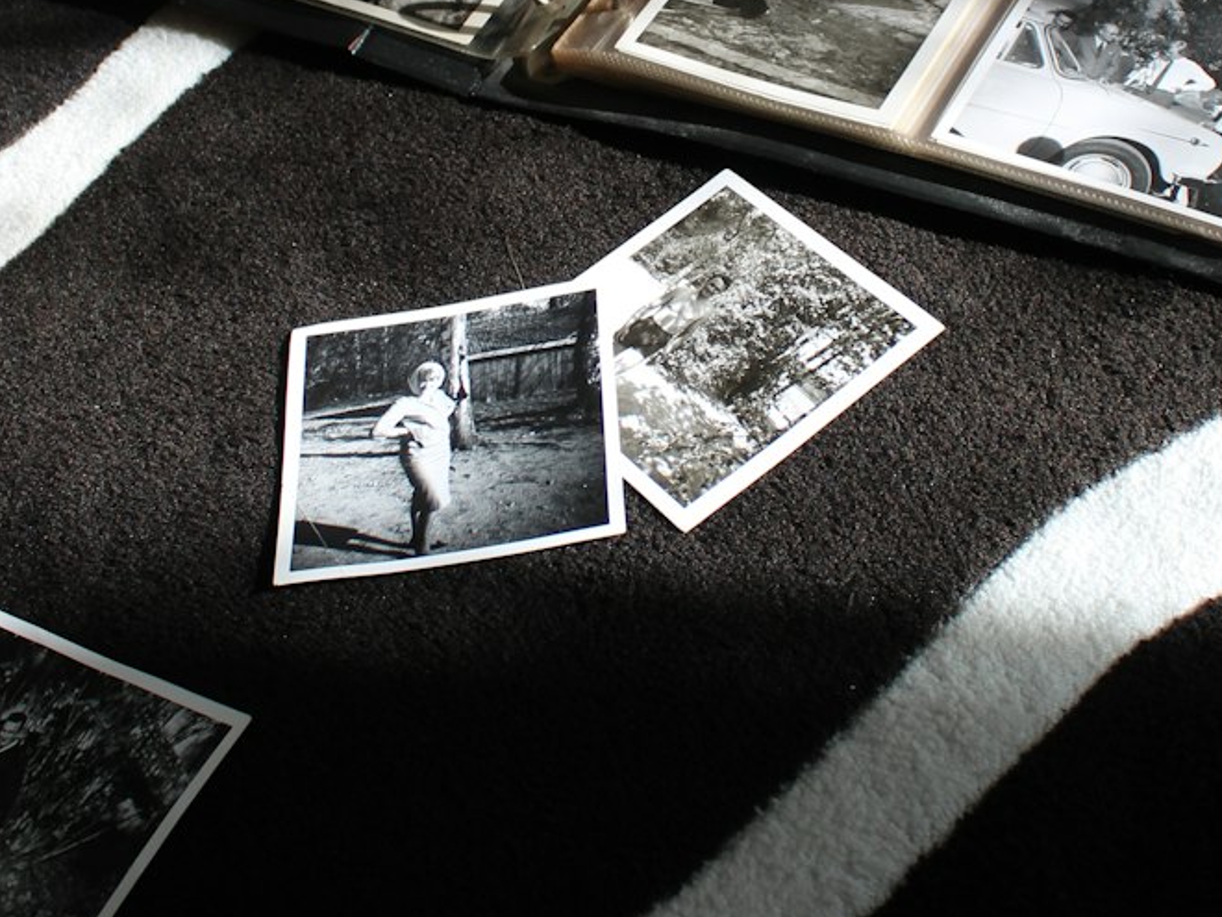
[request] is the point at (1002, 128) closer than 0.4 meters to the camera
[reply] Nope.
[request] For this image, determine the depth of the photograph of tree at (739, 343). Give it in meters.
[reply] 0.822
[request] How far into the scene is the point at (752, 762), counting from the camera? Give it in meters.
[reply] 0.745
